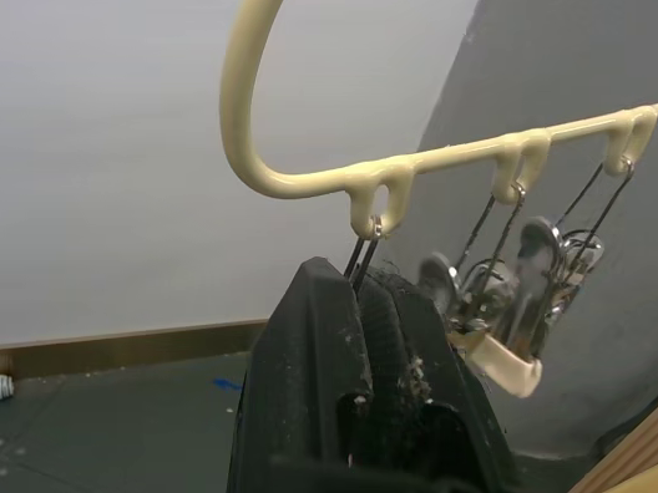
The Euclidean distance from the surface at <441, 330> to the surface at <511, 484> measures 0.9 in.
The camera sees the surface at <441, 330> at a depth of 3.0 in.
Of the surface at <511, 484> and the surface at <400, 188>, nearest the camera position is the surface at <511, 484>.
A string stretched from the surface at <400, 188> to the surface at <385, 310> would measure 1.2 in.
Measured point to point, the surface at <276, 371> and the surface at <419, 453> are 0.9 in apart.
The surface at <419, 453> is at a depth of 2.6 in.
